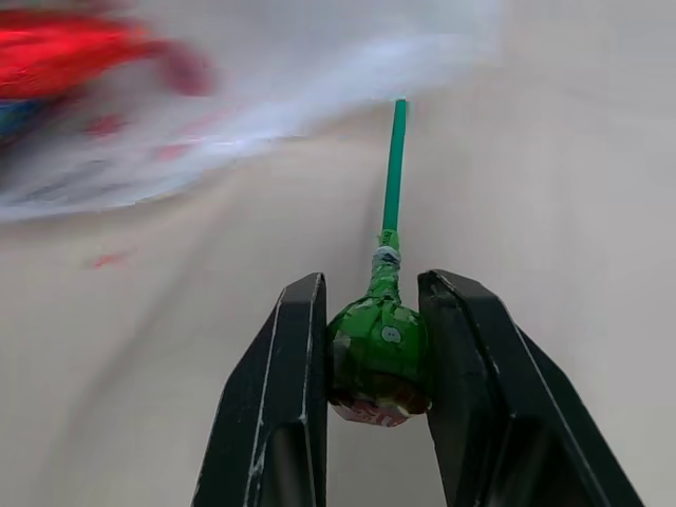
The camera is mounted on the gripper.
1. The point at (415, 412) and the point at (152, 311): which of them is farther from the lens?
A: the point at (152, 311)
B: the point at (415, 412)
A
2. The point at (241, 195) and the point at (249, 381): which of them is farther from the lens?
A: the point at (241, 195)
B: the point at (249, 381)
A
3. The point at (378, 381) and the point at (101, 374): which of them is farther from the lens?
A: the point at (101, 374)
B: the point at (378, 381)
A
